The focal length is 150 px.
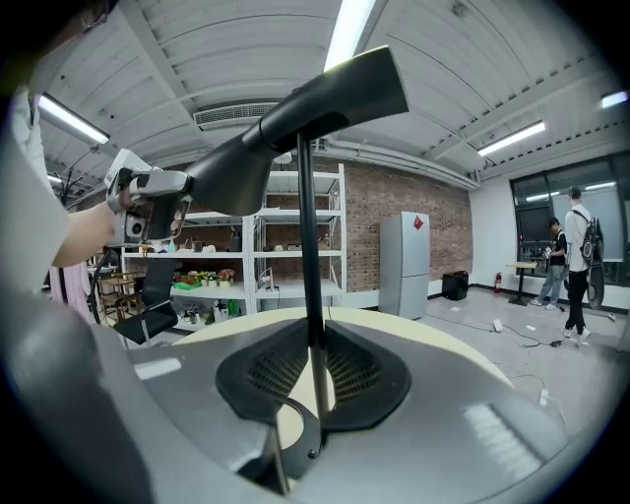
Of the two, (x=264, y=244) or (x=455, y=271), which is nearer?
(x=264, y=244)

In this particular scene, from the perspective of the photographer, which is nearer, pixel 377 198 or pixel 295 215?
pixel 295 215

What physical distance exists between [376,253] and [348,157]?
1.600m

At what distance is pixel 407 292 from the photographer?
66.59 inches

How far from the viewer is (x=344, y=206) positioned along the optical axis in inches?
58.90

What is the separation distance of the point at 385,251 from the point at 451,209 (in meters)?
2.282

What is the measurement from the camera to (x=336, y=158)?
217.2 cm

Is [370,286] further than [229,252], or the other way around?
[370,286]

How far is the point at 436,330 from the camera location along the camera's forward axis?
0.452m

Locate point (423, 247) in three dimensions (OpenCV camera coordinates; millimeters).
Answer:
(1405, -18, 1729)

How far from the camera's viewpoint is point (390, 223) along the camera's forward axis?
6.223ft

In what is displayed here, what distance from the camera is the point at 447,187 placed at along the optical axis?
259.6 cm

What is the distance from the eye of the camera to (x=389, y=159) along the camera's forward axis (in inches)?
79.96

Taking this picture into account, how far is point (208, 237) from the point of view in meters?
1.864

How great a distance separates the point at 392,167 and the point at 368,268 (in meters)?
1.866

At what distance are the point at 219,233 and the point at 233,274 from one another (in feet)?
2.154

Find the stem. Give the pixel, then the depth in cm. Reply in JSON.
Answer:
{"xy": [307, 246], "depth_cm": 10.6}

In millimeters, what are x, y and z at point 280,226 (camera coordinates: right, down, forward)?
(-536, -312, 2042)
